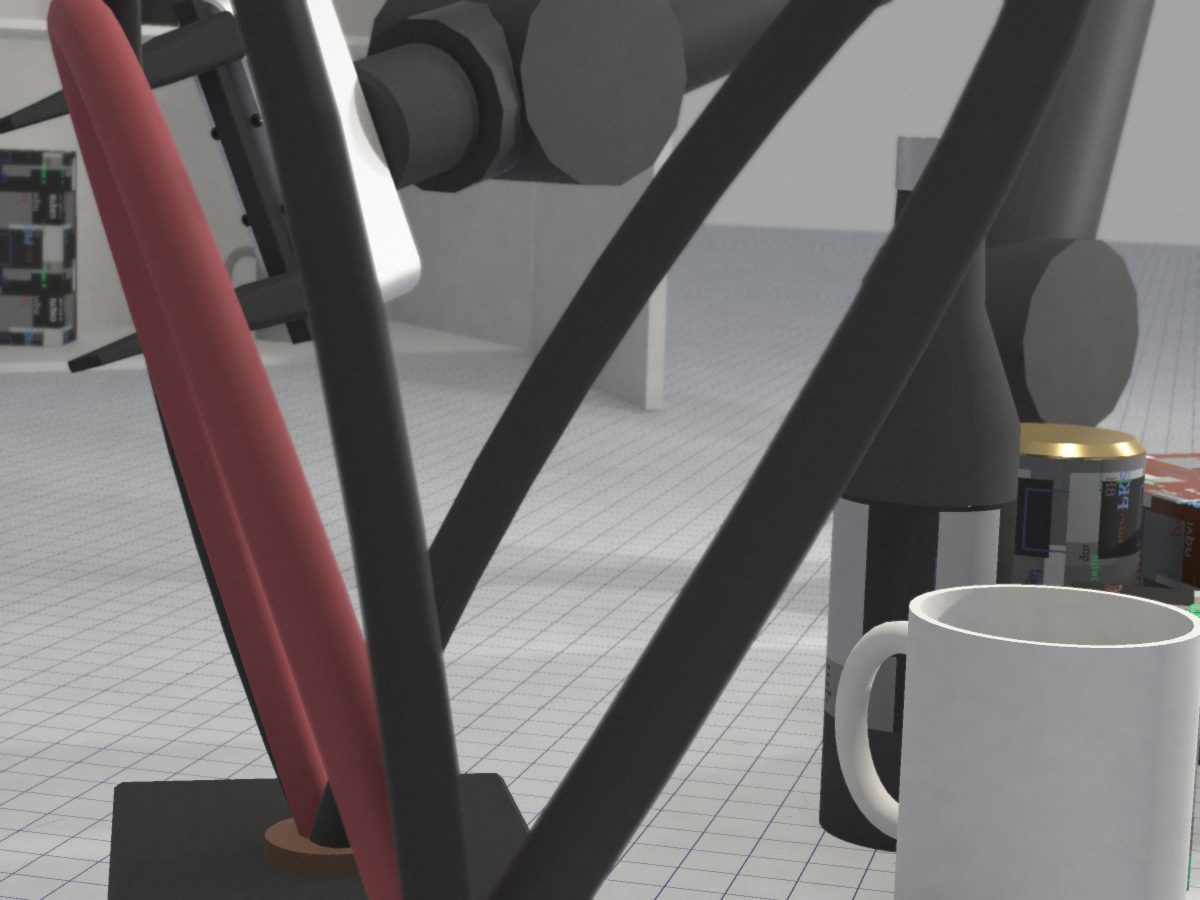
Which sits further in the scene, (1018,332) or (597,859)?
(1018,332)

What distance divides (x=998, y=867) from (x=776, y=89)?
0.299 meters

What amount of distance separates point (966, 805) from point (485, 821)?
0.491 feet

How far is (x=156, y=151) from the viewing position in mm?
346

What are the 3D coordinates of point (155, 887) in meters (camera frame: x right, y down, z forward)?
(-0.096, 0.095, 0.490)

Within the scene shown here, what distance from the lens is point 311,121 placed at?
11.12 inches

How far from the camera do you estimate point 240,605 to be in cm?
50.4

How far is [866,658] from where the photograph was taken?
0.690 meters

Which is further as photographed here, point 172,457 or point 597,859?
point 172,457

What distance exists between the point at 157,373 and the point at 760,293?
2.743 meters

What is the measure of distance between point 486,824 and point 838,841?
234mm

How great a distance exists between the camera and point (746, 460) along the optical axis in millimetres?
1594

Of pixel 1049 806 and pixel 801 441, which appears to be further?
pixel 1049 806

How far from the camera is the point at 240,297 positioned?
80.9 cm

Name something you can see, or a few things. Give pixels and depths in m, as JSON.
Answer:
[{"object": "mug", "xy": [1033, 744], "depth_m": 0.608}]

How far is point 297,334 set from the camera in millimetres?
851

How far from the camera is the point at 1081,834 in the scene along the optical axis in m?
0.610

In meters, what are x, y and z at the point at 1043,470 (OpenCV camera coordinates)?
(0.161, 0.007, 0.821)
